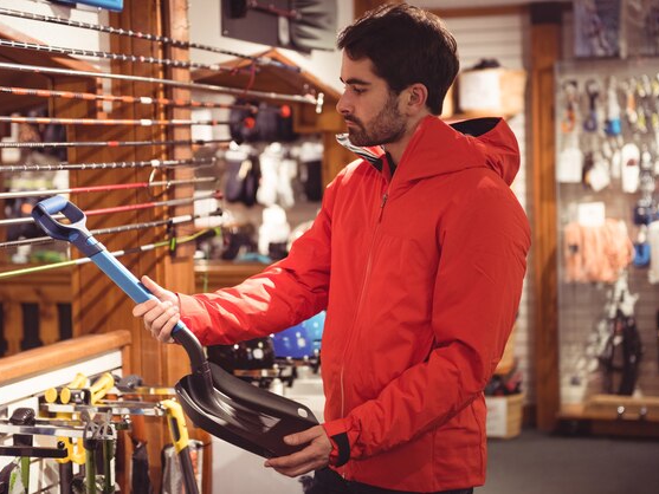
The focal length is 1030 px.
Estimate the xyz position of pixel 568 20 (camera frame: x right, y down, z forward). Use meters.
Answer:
(1.78, -1.69, 7.67)

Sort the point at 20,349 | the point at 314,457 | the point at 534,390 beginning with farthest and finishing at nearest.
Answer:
the point at 534,390, the point at 20,349, the point at 314,457

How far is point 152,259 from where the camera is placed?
148 inches

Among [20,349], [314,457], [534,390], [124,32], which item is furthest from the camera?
[534,390]

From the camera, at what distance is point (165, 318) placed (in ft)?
7.42

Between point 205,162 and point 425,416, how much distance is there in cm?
203

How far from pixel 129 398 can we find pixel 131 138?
99cm

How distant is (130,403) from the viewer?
2845 mm

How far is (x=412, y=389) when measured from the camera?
212cm

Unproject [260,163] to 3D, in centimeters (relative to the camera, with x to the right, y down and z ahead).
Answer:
(-54, -65, 806)

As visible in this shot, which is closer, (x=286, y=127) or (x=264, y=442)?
(x=264, y=442)

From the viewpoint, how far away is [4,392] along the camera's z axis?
115 inches

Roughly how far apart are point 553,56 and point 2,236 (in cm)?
412

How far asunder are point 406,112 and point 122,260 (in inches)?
69.5

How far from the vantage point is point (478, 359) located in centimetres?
213

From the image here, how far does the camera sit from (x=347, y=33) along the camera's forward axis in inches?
90.8

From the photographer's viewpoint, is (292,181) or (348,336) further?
(292,181)

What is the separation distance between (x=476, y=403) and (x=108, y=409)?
1.02m

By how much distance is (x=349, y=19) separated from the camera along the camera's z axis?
19.9 ft

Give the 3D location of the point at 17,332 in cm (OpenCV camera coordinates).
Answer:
(-203, 56, 666)

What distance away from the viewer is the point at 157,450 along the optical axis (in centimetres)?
371

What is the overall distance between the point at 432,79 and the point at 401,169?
216 millimetres

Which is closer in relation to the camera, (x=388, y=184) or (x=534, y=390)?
(x=388, y=184)
